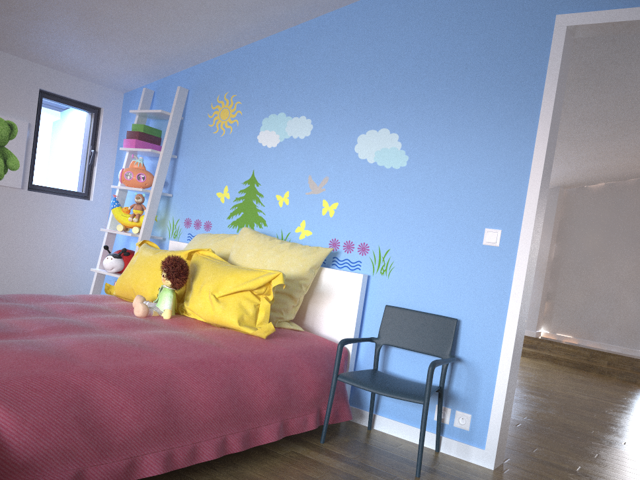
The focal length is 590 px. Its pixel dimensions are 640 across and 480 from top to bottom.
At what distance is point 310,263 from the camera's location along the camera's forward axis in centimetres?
314

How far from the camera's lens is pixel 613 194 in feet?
27.8

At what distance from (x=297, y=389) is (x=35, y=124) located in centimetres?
274

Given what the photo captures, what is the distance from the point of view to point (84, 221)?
4373mm

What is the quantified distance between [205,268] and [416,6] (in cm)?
176

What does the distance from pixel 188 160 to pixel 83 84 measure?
98cm

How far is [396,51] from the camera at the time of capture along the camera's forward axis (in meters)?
3.21

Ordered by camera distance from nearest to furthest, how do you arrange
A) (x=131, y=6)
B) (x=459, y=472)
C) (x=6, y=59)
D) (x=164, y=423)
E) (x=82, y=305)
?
(x=164, y=423)
(x=459, y=472)
(x=82, y=305)
(x=131, y=6)
(x=6, y=59)

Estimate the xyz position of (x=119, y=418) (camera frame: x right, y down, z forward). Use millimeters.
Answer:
(-647, 574, 1862)

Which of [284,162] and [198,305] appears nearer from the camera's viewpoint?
[198,305]

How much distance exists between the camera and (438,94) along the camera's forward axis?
3043 millimetres

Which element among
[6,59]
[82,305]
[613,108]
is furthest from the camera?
[613,108]

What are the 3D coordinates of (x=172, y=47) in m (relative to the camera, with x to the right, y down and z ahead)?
(-0.94, -1.23, 3.84)

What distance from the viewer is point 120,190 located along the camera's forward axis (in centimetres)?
417

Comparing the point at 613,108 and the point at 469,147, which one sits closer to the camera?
the point at 469,147

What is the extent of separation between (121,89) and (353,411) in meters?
2.96

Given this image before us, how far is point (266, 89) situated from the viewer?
12.2 ft

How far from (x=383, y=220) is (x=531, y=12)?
122 centimetres

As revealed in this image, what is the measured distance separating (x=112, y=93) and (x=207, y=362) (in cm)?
290

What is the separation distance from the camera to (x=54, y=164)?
13.8ft

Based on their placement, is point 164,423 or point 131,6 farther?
point 131,6

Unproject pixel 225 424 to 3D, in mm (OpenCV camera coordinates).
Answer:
(-368, 713, 2233)

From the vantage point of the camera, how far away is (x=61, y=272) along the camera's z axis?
4.27m
